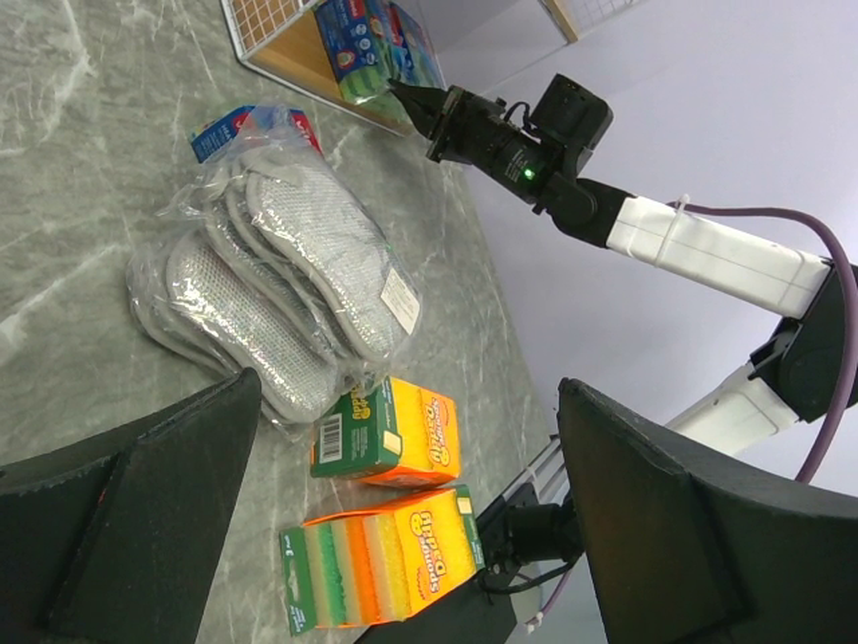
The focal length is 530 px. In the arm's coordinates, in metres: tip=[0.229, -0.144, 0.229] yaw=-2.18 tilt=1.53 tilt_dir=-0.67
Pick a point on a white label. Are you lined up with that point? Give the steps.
White label: pixel (397, 295)
Where the gripper would land if lowered straight down: (42, 507)
Error right in the image ≈ 0.115 m
Error up in the image ≈ 0.153 m
Image right, in the arm's axes = (cos(yaw), sin(yaw)) = (cos(-2.18), sin(-2.18)) = (-0.572, -0.820)
Image up, in the arm's axes = (-sin(yaw), cos(yaw)) = (0.820, -0.572)
Move = error right × image right + error up × image up = 0.115 × (-0.572, -0.820) + 0.153 × (0.820, -0.572) = (0.060, -0.182) m
New position = tip + move = (0.229, -0.144) + (0.060, -0.182) = (0.289, -0.326) m
Length of the move = √(0.060² + (-0.182)²) = 0.192 m
Lined up (within 0.02 m)? 0.192 ≥ 0.02, so no
